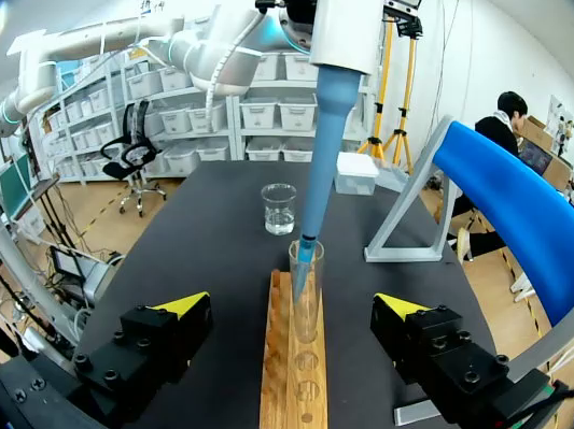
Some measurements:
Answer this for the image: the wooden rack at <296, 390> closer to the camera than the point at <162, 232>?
Yes
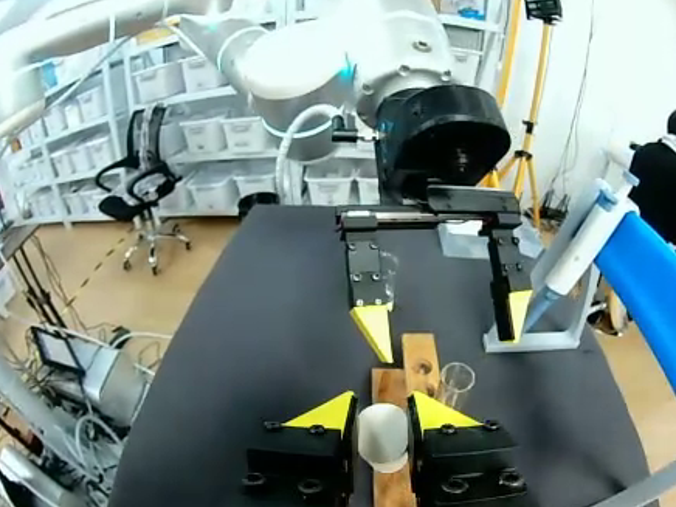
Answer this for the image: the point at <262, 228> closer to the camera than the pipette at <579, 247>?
No
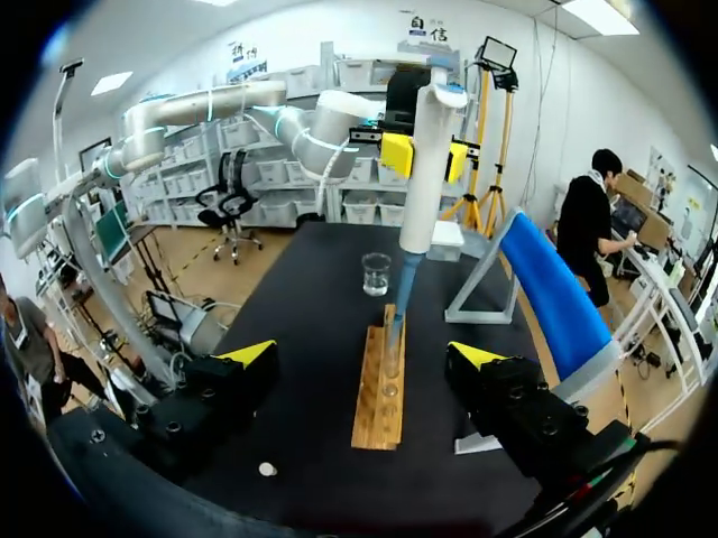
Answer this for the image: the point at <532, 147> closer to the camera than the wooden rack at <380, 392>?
No
